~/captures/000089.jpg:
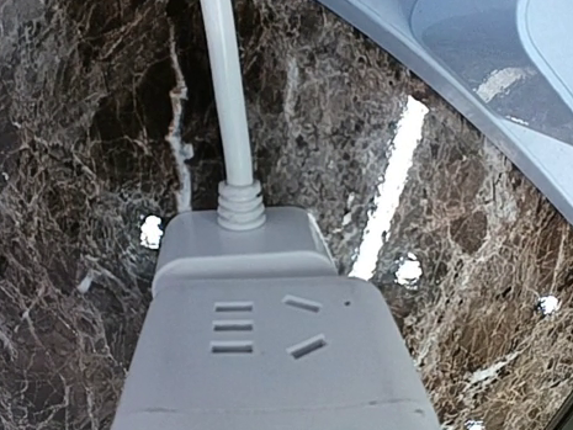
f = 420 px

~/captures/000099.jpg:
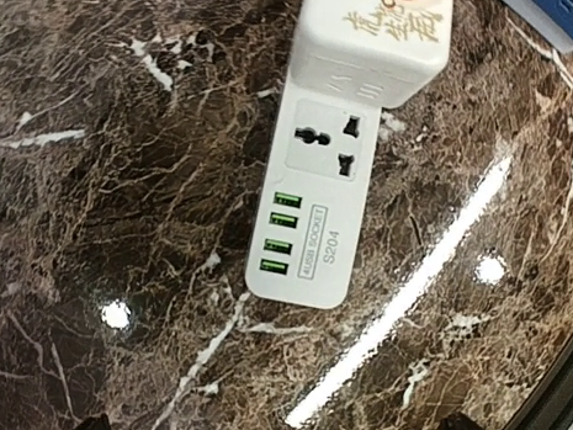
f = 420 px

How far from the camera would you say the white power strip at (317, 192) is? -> about 7.7 inches
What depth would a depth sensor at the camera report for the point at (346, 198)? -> about 7.7 inches
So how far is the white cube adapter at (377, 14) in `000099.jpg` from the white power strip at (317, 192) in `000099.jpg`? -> about 3.4 inches
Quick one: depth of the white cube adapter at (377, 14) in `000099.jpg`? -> about 5.4 inches
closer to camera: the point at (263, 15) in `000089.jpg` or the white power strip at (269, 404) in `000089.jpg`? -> the white power strip at (269, 404) in `000089.jpg`
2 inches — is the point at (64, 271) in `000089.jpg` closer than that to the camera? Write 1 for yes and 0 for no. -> 0
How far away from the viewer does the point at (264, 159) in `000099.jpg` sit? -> about 8.8 inches
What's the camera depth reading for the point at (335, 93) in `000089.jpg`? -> about 4.7 inches
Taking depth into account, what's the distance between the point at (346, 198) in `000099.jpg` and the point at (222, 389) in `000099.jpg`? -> about 4.8 inches
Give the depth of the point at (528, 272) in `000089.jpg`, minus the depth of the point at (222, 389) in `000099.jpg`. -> -2.4 inches
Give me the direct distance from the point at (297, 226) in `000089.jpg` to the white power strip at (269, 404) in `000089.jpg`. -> about 2.5 inches
